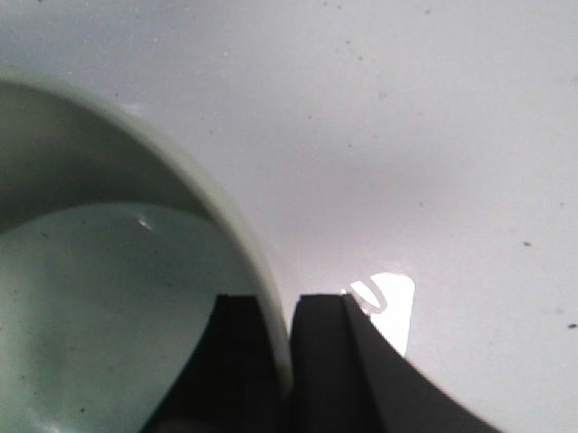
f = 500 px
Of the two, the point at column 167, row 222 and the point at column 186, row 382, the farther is the point at column 167, row 222.
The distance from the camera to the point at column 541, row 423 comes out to 0.193 metres.
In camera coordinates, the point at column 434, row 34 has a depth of 0.170 metres.
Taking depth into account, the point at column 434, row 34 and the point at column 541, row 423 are 0.146 metres apart.
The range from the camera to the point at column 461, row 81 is 0.173 metres.
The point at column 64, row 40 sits 0.164 metres from the camera.
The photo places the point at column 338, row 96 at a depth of 0.171 metres.
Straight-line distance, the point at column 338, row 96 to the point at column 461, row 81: 0.042 metres.
